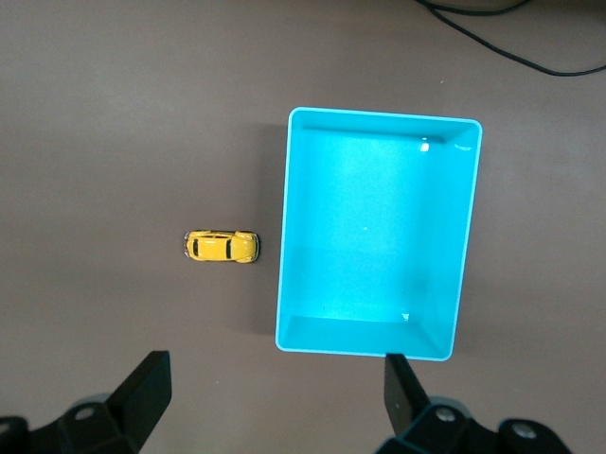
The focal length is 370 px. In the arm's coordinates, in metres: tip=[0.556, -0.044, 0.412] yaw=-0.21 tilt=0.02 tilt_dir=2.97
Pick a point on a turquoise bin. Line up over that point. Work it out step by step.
Turquoise bin: pixel (380, 188)
Spot straight below the gripper: (300, 235)
Offset right in the picture ≈ 0.123 m
Offset up in the picture ≈ 0.071 m
Picture right, in the arm's axes = (cos(yaw), sin(yaw)) = (cos(-0.21), sin(-0.21)) = (0.978, -0.208)
Picture up, in the arm's axes = (-sin(yaw), cos(yaw)) = (0.208, 0.978)
Move = offset right · picture right + offset up · picture up = 0.123 · (0.978, -0.208) + 0.071 · (0.208, 0.978) = (0.135, 0.044) m
Goal = tip + move = (0.556, -0.044) + (0.135, 0.044) = (0.691, 0.000) m
Distance to move = √(0.135² + 0.044²) = 0.142 m
Lined up to begin with (within 0.02 m)? 0.142 ≥ 0.02, so no
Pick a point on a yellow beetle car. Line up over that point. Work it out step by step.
Yellow beetle car: pixel (204, 245)
Spot straight below the gripper: (300, 235)
Offset right in the picture ≈ -0.141 m
Offset up in the picture ≈ -0.009 m
Picture right, in the arm's axes = (cos(yaw), sin(yaw)) = (cos(-0.21), sin(-0.21)) = (0.978, -0.208)
Picture up, in the arm's axes = (-sin(yaw), cos(yaw)) = (0.208, 0.978)
Move = offset right · picture right + offset up · picture up = -0.141 · (0.978, -0.208) + (-0.009) · (0.208, 0.978) = (-0.140, 0.021) m
Goal = tip + move = (0.556, -0.044) + (-0.140, 0.021) = (0.416, -0.023) m
Distance to move = √((-0.140)² + 0.021²) = 0.142 m
Lined up to begin with (within 0.02 m)? 0.142 ≥ 0.02, so no
